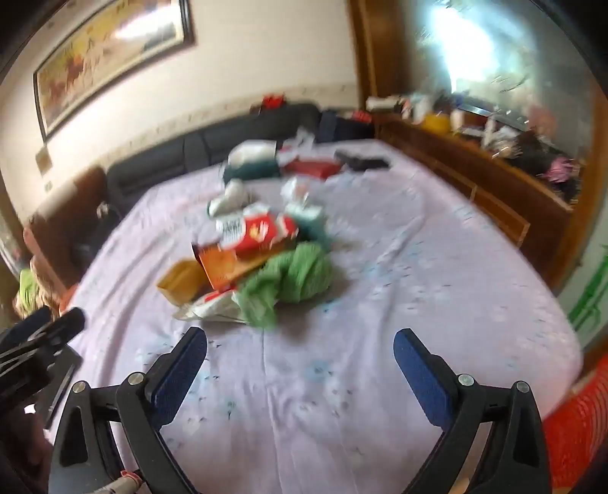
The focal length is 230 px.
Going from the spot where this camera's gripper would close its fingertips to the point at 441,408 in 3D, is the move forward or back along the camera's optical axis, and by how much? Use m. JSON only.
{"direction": "back", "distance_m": 0.070}

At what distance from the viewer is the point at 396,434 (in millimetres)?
145

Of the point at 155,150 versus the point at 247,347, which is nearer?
the point at 247,347

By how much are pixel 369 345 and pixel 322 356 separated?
0.160 ft

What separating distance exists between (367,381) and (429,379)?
13.7 cm

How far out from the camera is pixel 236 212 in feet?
1.57

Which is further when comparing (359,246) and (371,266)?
(359,246)

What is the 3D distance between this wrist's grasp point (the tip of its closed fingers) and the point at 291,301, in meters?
0.13

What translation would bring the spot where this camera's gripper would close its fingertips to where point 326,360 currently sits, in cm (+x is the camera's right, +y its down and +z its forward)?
(2.5, 5.8, 8.5)

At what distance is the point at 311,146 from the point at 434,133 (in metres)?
0.44

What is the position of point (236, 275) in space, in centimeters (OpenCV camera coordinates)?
(-7.3, 1.4, 26.4)

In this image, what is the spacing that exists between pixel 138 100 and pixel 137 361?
2060mm

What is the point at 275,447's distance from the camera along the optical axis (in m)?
0.15

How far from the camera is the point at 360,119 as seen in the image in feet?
3.87

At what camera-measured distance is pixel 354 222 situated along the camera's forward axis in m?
0.38

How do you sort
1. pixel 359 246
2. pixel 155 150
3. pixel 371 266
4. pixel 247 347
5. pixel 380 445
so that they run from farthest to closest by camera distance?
pixel 155 150
pixel 359 246
pixel 371 266
pixel 247 347
pixel 380 445

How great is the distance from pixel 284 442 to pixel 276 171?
57.5 cm

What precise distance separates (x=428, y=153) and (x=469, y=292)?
64.6 cm

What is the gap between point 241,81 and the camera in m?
1.31

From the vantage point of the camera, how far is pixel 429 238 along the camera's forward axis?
1.061 feet

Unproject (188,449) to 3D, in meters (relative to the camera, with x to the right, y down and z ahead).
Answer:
(-0.105, 0.176, 0.149)

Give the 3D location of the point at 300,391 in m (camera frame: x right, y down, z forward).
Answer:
(0.001, 0.119, 0.194)

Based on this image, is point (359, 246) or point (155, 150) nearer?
point (359, 246)

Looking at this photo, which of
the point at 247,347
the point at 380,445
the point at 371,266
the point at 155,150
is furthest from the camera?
the point at 155,150

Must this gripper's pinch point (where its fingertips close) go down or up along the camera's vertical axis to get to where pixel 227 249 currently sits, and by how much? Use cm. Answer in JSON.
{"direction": "up", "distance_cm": 5.4}

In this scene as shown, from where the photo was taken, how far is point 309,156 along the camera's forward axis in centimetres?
66.7

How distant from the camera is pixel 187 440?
0.16 metres
